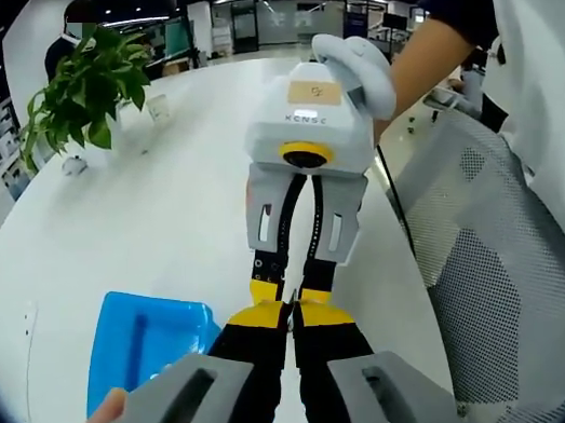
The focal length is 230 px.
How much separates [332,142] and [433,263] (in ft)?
0.88

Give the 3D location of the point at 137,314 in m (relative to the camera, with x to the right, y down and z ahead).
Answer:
(-0.161, 0.116, 0.198)

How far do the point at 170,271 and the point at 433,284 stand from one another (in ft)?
1.14

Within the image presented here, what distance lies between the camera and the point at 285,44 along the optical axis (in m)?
4.90

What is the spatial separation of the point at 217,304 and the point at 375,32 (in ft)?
19.99

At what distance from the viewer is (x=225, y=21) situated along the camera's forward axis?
4354 mm

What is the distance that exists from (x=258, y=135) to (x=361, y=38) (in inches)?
3.16

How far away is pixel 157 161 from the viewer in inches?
17.09

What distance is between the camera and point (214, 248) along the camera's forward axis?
0.28 m

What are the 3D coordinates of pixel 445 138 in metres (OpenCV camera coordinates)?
(0.214, -0.093, 0.233)

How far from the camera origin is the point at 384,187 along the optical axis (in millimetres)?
339

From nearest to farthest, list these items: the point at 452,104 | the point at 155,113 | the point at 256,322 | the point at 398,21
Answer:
the point at 256,322, the point at 155,113, the point at 452,104, the point at 398,21

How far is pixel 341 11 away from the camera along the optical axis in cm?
402.1

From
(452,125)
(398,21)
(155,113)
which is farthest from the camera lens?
(398,21)

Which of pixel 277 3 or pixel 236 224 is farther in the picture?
pixel 277 3

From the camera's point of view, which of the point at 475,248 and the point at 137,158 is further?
the point at 137,158

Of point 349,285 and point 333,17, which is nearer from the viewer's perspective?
point 349,285

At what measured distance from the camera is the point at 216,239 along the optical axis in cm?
28.5

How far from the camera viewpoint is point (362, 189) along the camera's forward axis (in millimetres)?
155

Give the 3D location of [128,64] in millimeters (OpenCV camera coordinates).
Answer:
(-329, -301, 321)

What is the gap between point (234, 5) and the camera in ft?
13.24

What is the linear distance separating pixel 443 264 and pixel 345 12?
6.38m

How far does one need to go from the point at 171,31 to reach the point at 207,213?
1.62 metres
